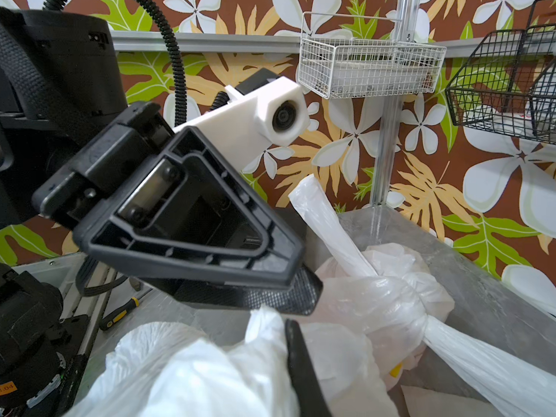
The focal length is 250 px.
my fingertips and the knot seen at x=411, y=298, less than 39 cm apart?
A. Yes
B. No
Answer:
A. Yes
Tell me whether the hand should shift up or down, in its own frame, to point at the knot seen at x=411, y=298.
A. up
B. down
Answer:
B. down
